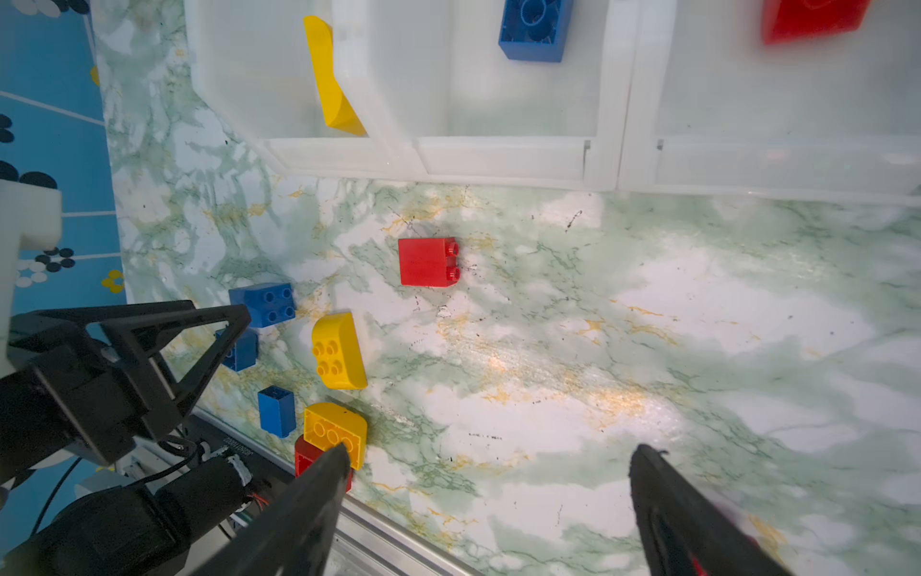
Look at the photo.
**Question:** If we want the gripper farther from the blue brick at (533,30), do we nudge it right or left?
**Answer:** left

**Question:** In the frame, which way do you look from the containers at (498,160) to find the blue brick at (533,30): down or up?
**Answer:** up

